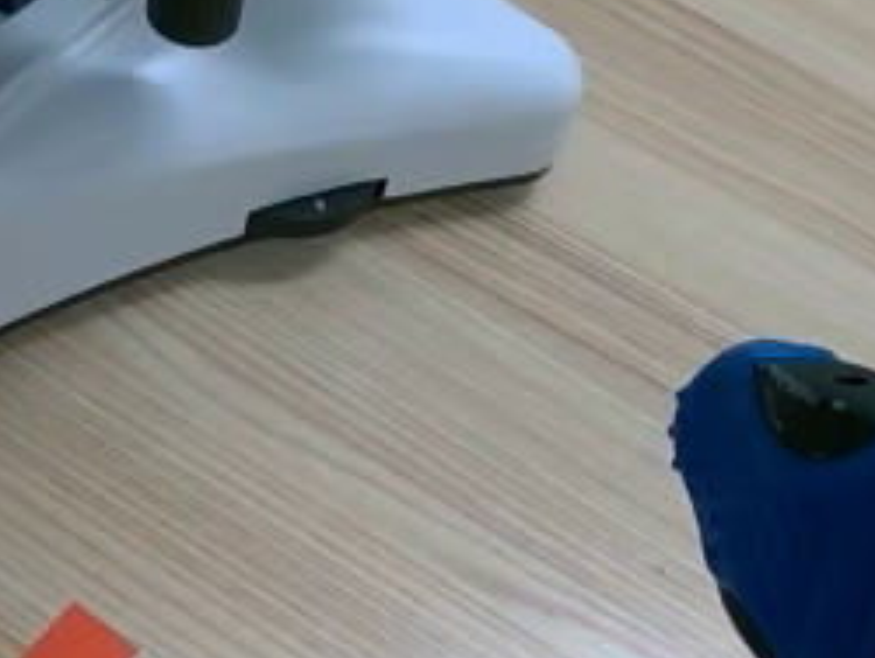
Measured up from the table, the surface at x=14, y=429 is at 0 mm.
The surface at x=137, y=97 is 62 mm above the table.
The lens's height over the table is 294 mm.
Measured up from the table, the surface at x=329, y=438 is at 0 mm.
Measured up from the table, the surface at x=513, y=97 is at 39 mm.
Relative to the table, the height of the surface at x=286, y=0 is 59 mm.
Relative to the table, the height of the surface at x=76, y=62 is 68 mm.
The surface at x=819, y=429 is 216 mm above the table.
